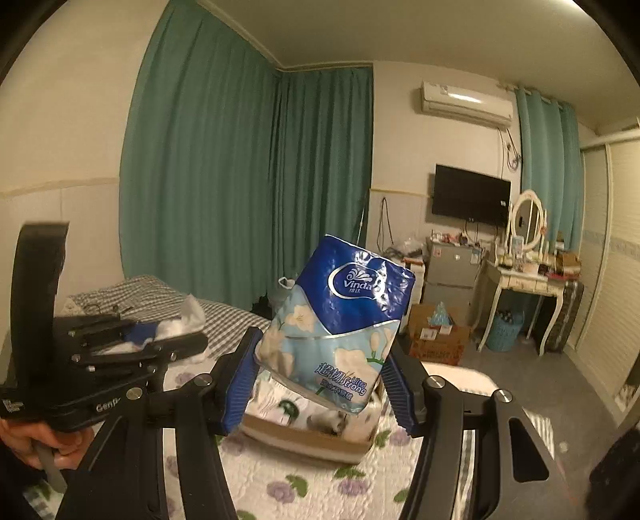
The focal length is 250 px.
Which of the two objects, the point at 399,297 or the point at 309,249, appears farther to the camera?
the point at 309,249

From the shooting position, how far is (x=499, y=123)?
141.5cm

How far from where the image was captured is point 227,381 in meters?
0.07

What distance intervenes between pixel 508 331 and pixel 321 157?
216.0 cm

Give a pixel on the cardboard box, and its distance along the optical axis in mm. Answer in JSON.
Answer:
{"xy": [304, 438], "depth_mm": 283}

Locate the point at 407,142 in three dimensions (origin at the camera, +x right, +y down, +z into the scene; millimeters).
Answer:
(740, -1060, 1788)

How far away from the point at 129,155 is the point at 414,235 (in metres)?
2.03

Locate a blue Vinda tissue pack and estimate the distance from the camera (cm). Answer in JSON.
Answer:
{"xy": [340, 324], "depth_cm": 8.9}

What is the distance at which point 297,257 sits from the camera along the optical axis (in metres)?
2.33

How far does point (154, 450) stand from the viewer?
47mm

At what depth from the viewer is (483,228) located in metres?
1.74

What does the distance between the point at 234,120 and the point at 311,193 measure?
95.8 cm

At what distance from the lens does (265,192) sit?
6.798ft

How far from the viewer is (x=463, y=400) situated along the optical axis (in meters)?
0.06

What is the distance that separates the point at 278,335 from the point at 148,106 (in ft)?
4.38

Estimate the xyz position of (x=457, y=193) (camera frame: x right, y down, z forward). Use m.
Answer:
(1.119, -0.611, 1.712)

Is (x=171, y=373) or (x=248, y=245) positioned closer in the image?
(x=171, y=373)

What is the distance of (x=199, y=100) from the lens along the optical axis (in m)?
1.09

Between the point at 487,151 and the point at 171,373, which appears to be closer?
the point at 171,373
